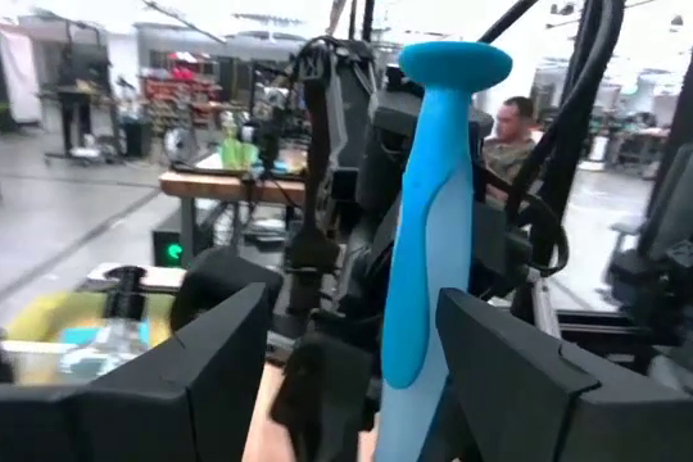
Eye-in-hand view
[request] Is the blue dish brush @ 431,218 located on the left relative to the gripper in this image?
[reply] Nope
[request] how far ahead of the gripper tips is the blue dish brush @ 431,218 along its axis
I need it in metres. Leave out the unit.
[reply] 0.020
